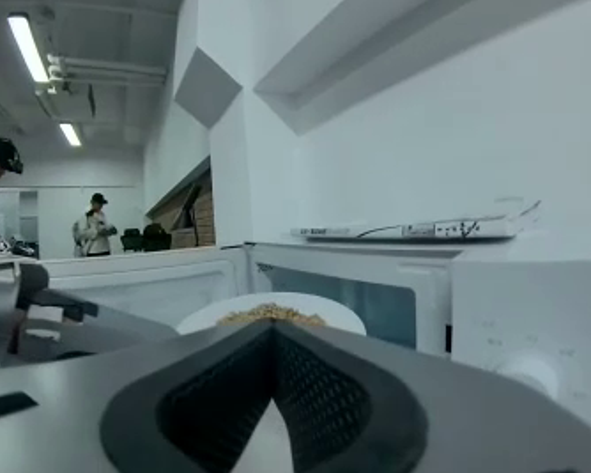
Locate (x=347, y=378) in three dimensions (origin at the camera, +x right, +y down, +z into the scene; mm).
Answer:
(15, 42, 76)

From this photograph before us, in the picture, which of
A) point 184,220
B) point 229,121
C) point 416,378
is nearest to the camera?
point 416,378

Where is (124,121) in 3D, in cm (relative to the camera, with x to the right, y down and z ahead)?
(-297.9, -192.1, 384.4)

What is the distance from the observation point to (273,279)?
466 mm

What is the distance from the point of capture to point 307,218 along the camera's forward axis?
34.27 inches

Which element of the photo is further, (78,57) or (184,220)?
(78,57)

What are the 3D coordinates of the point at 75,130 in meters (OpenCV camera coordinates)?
(-3.851, -1.723, 3.568)

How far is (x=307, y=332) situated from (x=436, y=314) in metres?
0.141

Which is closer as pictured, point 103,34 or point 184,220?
point 184,220

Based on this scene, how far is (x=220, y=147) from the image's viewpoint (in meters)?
0.988

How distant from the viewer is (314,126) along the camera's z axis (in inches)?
31.44

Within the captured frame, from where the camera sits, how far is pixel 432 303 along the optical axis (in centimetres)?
19.7

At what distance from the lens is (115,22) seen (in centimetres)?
190.4

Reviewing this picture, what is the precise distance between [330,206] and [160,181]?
2.868 metres

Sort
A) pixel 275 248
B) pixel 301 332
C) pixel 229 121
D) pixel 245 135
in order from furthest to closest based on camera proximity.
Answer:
pixel 229 121 > pixel 245 135 > pixel 275 248 > pixel 301 332

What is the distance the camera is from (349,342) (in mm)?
96

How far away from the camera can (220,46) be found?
0.714m

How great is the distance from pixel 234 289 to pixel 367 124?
50.4 cm

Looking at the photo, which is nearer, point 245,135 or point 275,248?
point 275,248

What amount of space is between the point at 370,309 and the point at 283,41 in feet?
2.342

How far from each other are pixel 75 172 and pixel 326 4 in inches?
214.37

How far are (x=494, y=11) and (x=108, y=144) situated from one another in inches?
223.86

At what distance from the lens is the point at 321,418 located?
0.085 m
